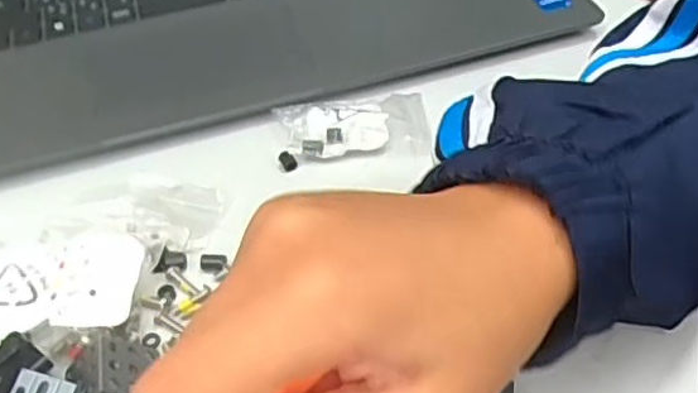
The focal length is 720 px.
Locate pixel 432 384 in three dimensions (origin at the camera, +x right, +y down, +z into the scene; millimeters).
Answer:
(20, 44, 167)

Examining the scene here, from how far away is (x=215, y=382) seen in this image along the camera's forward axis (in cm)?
14.9

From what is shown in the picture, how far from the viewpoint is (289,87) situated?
0.383 m

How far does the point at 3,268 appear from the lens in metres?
0.305

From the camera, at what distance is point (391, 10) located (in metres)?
0.460

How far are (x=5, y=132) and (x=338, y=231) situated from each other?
274 millimetres

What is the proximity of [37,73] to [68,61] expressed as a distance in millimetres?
18

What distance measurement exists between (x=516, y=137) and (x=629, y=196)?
0.130 ft

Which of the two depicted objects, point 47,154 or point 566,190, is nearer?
point 566,190

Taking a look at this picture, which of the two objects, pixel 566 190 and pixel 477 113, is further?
pixel 477 113

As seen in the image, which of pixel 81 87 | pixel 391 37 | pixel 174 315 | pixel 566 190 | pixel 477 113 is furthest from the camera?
pixel 391 37

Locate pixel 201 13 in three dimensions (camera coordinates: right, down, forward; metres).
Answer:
(-0.087, -0.108, 0.430)

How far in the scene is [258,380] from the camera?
5.92 inches

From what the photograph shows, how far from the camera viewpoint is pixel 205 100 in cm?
37.4

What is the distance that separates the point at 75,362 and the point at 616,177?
212mm

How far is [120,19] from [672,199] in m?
0.337

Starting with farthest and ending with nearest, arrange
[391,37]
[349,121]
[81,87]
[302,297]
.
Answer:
1. [391,37]
2. [81,87]
3. [349,121]
4. [302,297]

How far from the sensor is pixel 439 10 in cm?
46.3

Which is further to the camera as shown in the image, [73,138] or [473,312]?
[73,138]

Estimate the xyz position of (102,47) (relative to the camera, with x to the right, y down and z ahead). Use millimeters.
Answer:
(-139, -84, 414)

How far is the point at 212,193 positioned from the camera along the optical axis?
339 millimetres

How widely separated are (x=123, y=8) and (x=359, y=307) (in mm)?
346

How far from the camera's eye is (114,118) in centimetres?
37.6
